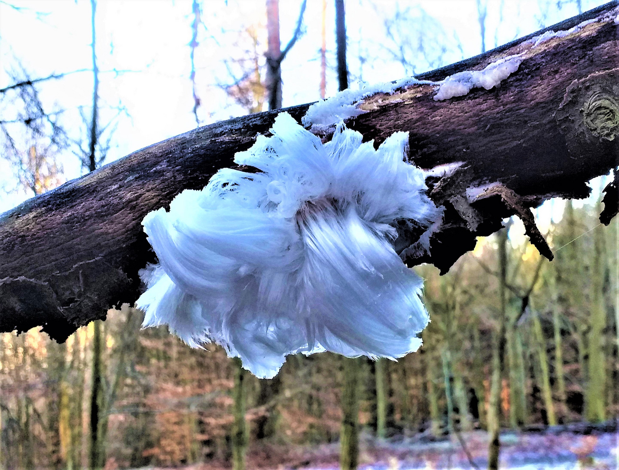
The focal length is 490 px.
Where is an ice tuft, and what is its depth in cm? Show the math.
Pixel: (293, 251)
Edge pixels: (137, 301), (437, 209)
Size in pixels = sqrt((437 - 137)**2 + (301 - 209)**2) = 314 px
Real size ~ 9.0 cm
Depth = focal length * real size / size in pixels = 490 * 9.0 / 314 = 14.0 cm
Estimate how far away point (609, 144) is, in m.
0.142
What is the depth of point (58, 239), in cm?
17.0
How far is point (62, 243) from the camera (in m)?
0.170
